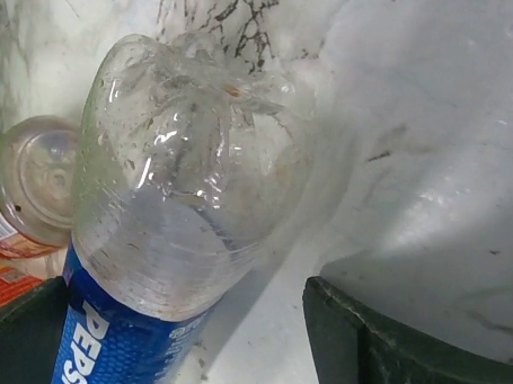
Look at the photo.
left shift needed to align gripper with the label at 121,355? Answer yes or no.
yes
Work out how far left or right the bottle at 194,167 is from the claw. Measure in centimetres.
Maybe 0.3 cm to the right.
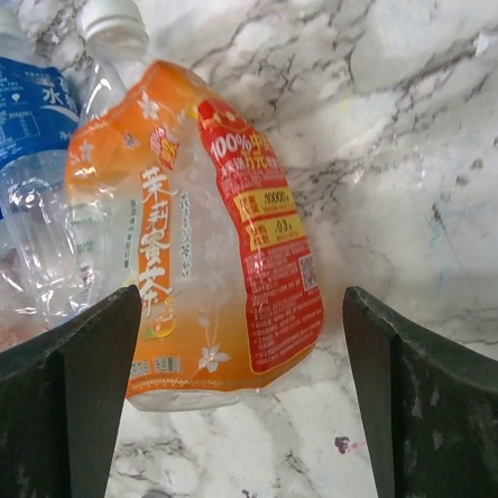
left shift needed to align gripper with the label at 22,108? Answer yes or no.
yes
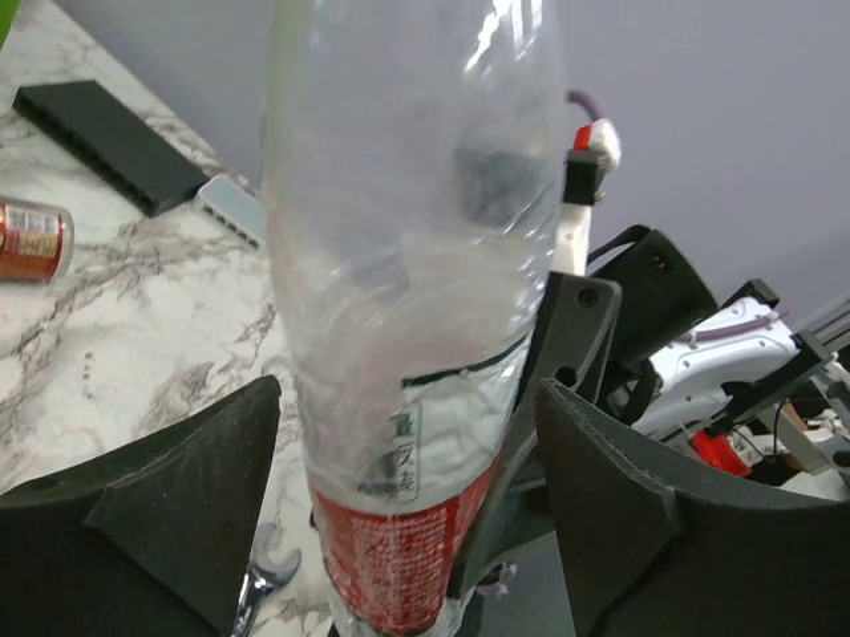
left shift needed to align gripper with the label at 31,232? Answer yes or no.
yes
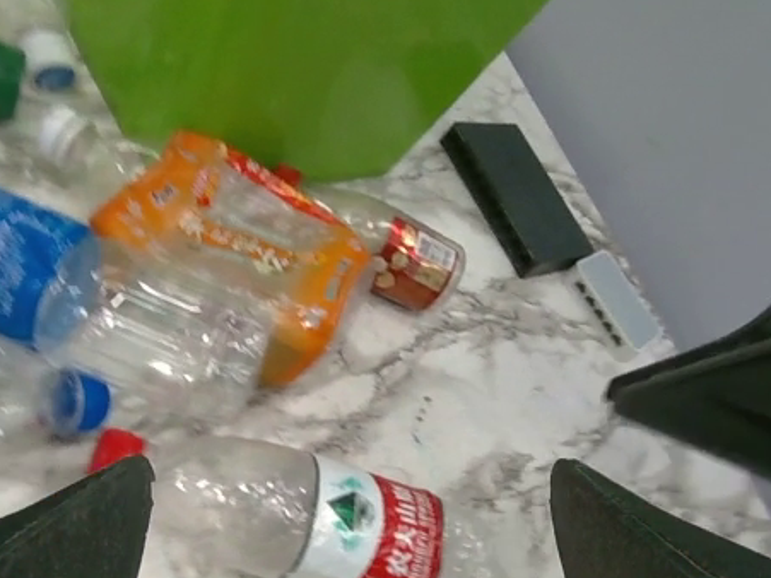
left shift needed to align gripper with the bottle at 265,510? Answer yes or no.
yes
